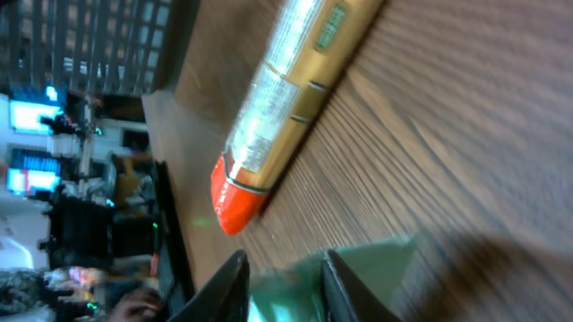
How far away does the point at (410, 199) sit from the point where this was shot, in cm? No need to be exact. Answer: 17
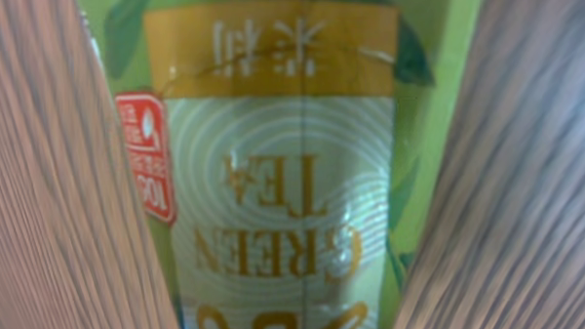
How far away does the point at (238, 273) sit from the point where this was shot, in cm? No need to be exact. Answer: 5
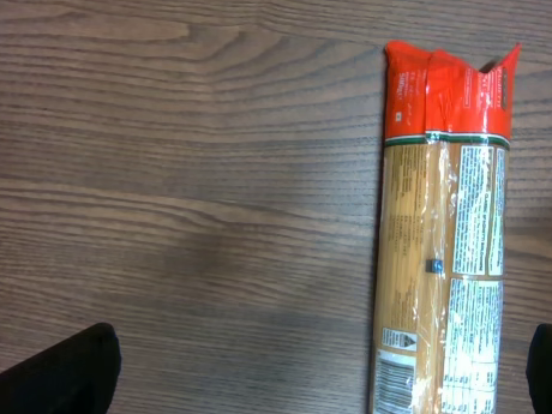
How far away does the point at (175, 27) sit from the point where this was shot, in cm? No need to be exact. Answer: 28
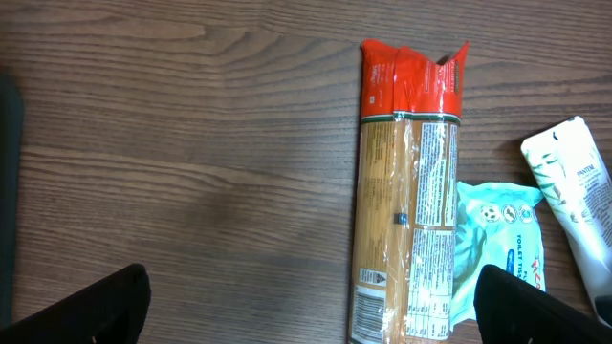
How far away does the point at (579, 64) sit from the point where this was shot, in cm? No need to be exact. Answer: 27
